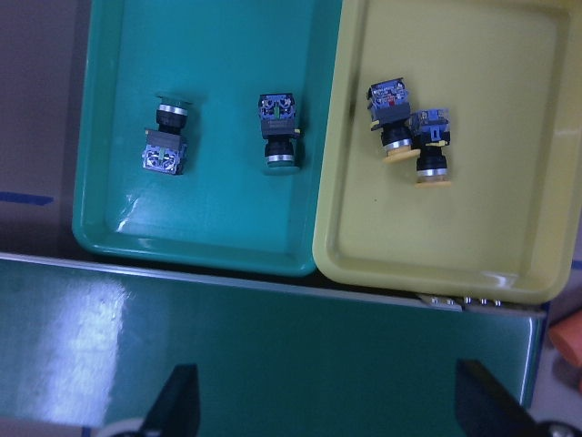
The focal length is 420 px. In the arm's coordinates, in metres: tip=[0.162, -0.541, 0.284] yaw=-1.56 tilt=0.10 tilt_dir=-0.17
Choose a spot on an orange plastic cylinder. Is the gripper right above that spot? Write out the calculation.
Orange plastic cylinder: at (566, 331)
Where the gripper would land: (301, 272)
Error right in the image: about 0.274 m
Error up in the image: about -0.070 m
Image right, in the arm's axes = (cos(yaw), sin(yaw)) = (cos(-1.56), sin(-1.56)) = (0.011, -1.000)
Image up, in the arm's axes = (-sin(yaw), cos(yaw)) = (1.000, 0.011)
Move = error right * image right + error up * image up = 0.274 * (0.011, -1.000) + (-0.070) * (1.000, 0.011) = (-0.067, -0.275) m
Goal = tip + move = (0.162, -0.541) + (-0.067, -0.275) = (0.095, -0.816) m
Distance to move = sqrt((-0.067)^2 + (-0.275)^2) = 0.283 m
Lined up (within 0.02 m)? 0.283 >= 0.02, so no
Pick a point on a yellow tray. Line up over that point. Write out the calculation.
Yellow tray: at (492, 236)
Where the gripper would land: (301, 272)
Error right in the image: about 0.205 m
Error up in the image: about 0.030 m
Image right, in the arm's axes = (cos(yaw), sin(yaw)) = (cos(-1.56), sin(-1.56)) = (0.011, -1.000)
Image up, in the arm's axes = (-sin(yaw), cos(yaw)) = (1.000, 0.011)
Move = error right * image right + error up * image up = 0.205 * (0.011, -1.000) + 0.030 * (1.000, 0.011) = (0.032, -0.205) m
Goal = tip + move = (0.162, -0.541) + (0.032, -0.205) = (0.194, -0.746) m
Distance to move = sqrt(0.032^2 + (-0.205)^2) = 0.207 m
Lined up already (within 0.02 m)? 0.207 >= 0.02, so no
